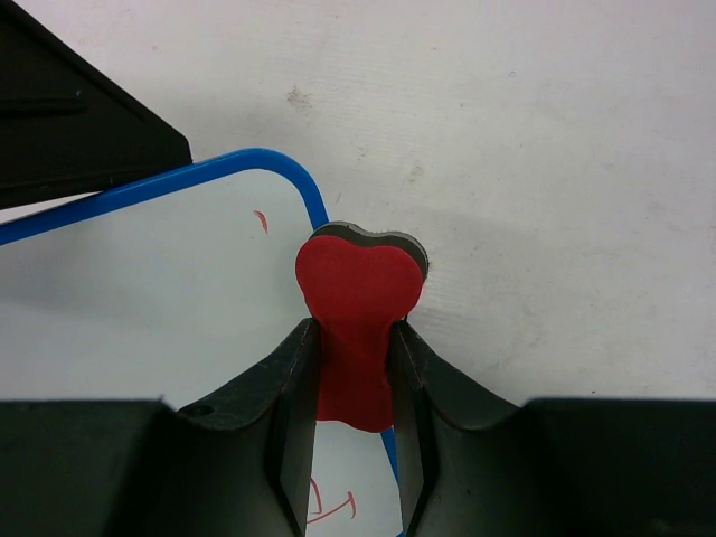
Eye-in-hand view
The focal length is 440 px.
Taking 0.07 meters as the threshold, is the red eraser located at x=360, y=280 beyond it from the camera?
Yes
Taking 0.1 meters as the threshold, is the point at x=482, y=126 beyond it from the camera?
Yes
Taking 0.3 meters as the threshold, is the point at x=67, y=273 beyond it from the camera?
No
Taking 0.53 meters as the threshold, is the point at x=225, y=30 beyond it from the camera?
No
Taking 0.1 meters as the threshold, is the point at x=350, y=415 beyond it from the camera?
Yes
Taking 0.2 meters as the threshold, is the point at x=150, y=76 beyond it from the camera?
Yes
